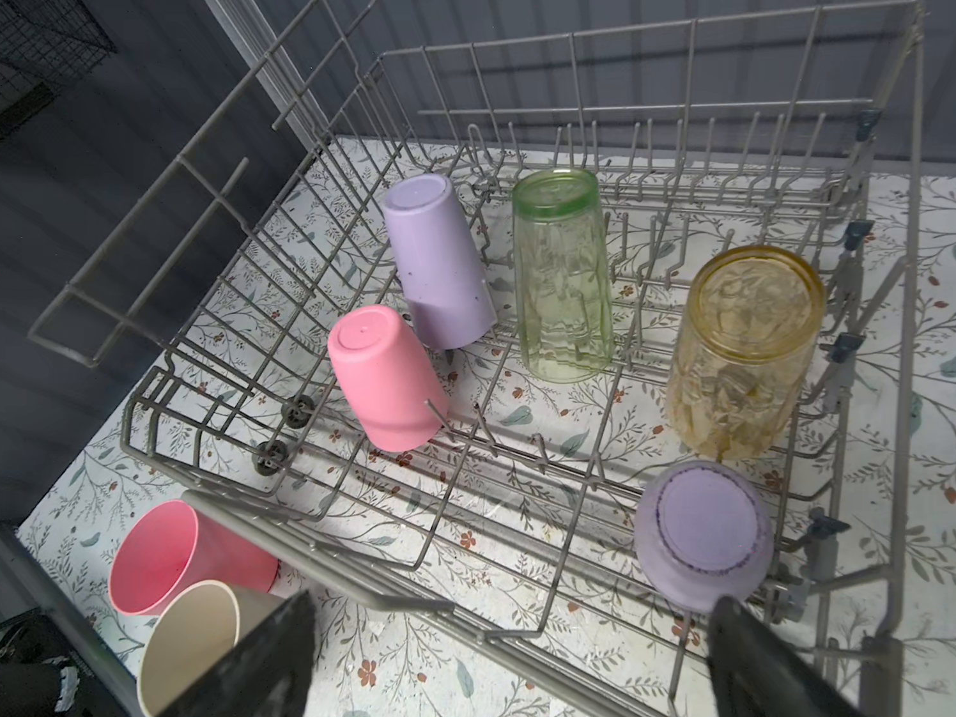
Of the lilac cup at (701, 520) and the lilac plastic tumbler at (438, 259), the shallower in depth is the lilac cup.
The camera is separated from the beige cup at (216, 611) by 325 mm.
The pink cup at (382, 365) has a width of 67 mm.
The breadth of the lilac plastic tumbler at (438, 259) is about 70 mm.
The span of the pink cup at (382, 365) along its longest direction is 116 mm.
